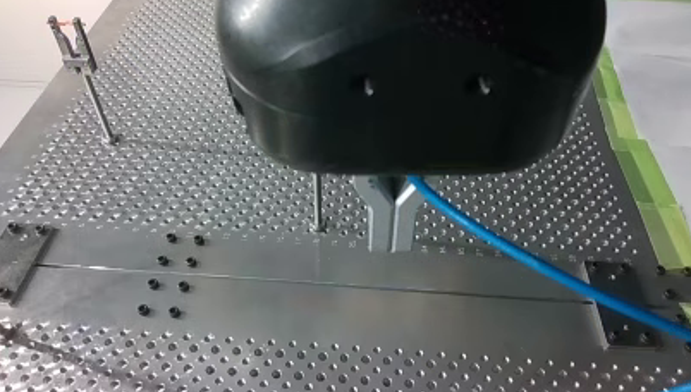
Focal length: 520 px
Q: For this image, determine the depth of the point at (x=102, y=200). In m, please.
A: Roughly 0.614 meters.
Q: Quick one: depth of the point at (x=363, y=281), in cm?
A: 54.3 centimeters.
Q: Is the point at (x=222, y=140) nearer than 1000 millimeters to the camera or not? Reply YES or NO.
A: YES.
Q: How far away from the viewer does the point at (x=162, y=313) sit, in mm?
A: That's 513 millimeters.
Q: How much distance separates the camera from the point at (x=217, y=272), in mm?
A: Somewhere near 547 millimeters.
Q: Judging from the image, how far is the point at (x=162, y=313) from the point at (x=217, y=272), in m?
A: I get 0.067 meters.
